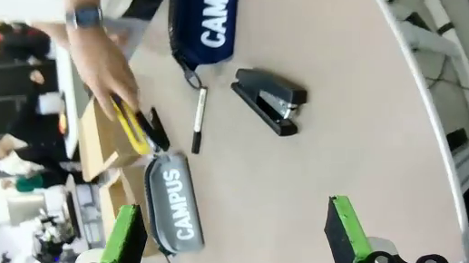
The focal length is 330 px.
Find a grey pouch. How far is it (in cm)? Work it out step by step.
Position in the image: (173, 213)
Endpoints: (163, 153), (180, 252)
Span in the image = √((180 − 163)² + (252 − 153)²) = 100 px
Actual span ≈ 21.2 cm
Distance = focal length × actual span ÷ span in the image = 330 × 21.2 ÷ 100 = 70.0 cm
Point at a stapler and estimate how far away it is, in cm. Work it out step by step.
Position in the image: (276, 99)
Endpoints: (260, 116), (278, 76)
Span in the image = √((278 − 260)² + (116 − 76)²) = 44 px
Actual span ≈ 6.0 cm
Distance = focal length × actual span ÷ span in the image = 330 × 6.0 ÷ 44 = 45.0 cm
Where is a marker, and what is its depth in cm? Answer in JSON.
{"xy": [195, 147], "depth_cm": 63.9}
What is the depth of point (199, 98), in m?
0.608
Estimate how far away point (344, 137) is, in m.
0.362
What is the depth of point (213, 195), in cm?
62.0
